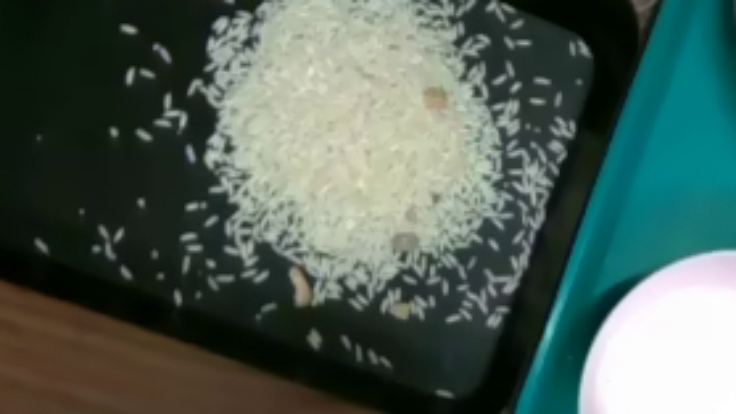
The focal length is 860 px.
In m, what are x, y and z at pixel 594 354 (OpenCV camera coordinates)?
(0.082, 0.053, 0.300)

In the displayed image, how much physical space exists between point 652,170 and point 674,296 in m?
0.059

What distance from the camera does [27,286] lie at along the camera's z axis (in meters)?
0.371

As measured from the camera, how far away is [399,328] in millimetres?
356

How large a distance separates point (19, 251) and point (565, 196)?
221 millimetres

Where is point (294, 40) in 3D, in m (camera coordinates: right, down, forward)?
(-0.027, -0.066, 0.373)

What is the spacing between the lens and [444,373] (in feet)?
1.158

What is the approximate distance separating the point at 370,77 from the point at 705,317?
0.557 ft

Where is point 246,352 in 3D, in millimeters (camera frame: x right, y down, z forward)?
(-48, 60, 361)

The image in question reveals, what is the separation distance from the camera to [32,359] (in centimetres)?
37.0

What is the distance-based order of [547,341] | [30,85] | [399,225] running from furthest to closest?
[30,85] → [399,225] → [547,341]

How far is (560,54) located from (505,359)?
0.132 m

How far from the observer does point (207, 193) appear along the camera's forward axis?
0.370 metres

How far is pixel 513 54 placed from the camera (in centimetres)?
36.7

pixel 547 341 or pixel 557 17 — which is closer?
pixel 547 341

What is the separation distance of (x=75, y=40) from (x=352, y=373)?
0.173 meters

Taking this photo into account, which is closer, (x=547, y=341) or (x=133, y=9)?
(x=547, y=341)

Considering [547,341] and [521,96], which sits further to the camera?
[521,96]

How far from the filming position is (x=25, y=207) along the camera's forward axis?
1.237 feet

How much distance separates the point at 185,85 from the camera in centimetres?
37.7

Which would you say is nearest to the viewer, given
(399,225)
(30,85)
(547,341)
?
(547,341)

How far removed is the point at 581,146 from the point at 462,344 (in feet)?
0.321

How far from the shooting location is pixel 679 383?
337mm
